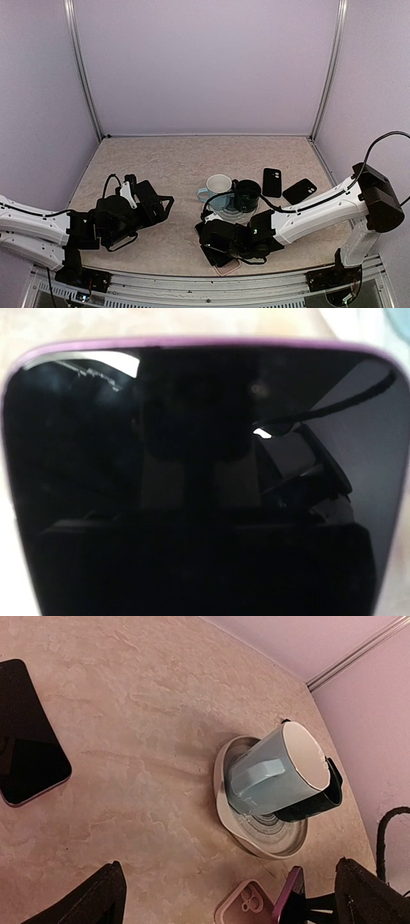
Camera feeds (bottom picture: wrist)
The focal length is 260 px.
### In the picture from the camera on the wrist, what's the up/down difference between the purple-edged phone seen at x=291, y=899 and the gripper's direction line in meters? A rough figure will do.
0.10 m down

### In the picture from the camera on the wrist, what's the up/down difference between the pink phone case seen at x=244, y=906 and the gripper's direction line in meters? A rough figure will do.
0.19 m down

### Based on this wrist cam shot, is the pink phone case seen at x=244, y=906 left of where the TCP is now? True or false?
false

